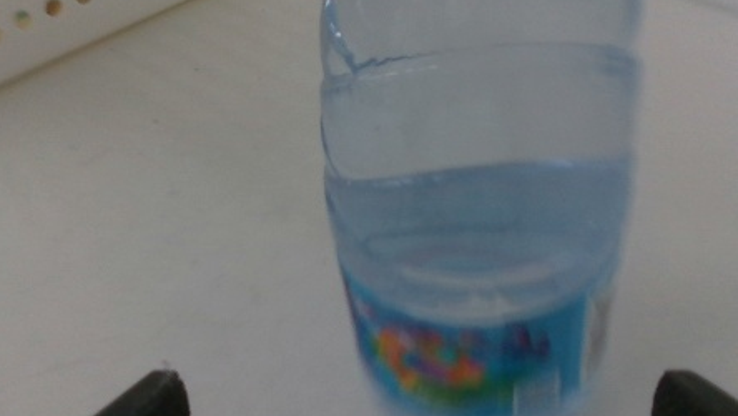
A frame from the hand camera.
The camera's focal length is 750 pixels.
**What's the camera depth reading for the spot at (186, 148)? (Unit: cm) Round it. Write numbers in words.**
thirty-two centimetres

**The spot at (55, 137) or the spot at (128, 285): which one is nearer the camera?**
the spot at (128, 285)

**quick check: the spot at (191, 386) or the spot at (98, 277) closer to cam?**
the spot at (191, 386)

